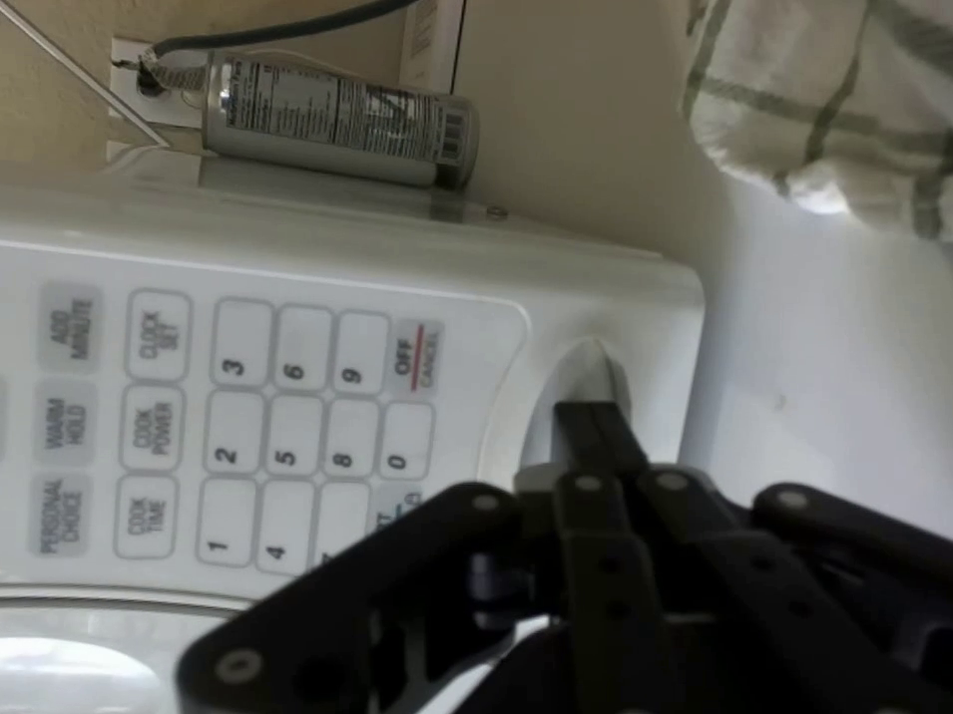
Identify whichever of the bottom button at (148, 492) and the can at (298, 116) lies farther from the camera. Format: JSON
=> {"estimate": "can"}
